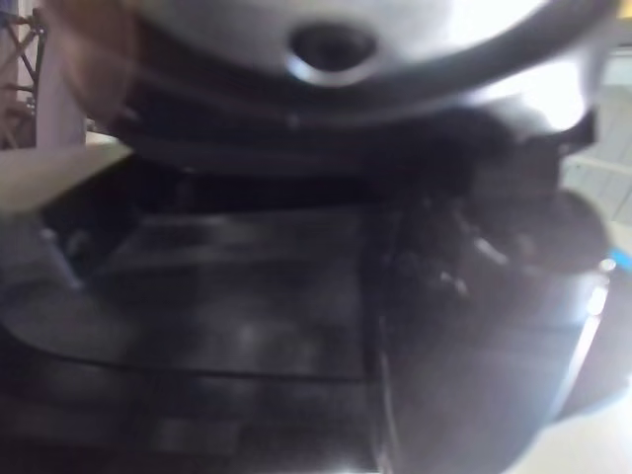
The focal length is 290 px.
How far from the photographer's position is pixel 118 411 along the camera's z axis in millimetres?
86

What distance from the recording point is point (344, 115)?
50mm

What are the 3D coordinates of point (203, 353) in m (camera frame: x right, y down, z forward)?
(-0.034, 0.028, 0.081)

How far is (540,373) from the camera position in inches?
2.06

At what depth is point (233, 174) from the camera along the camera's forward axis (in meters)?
0.064

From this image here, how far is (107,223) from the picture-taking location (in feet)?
0.221

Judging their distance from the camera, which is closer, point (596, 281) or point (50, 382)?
point (596, 281)

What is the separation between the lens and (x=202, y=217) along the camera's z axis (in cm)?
7.6

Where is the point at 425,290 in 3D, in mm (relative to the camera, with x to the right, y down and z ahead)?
(20, 8, 61)

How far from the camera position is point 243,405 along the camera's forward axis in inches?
3.24

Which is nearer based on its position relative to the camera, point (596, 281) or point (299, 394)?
point (596, 281)

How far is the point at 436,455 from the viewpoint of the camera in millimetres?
64

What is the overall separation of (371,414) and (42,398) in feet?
0.312

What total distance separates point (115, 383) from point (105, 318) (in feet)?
0.064

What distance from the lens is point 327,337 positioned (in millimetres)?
77

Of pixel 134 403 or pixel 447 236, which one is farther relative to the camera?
pixel 134 403

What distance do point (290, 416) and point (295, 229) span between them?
50 mm

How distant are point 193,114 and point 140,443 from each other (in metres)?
0.097

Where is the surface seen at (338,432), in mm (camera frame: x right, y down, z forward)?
(3, 46, 75)

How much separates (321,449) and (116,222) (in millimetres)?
76
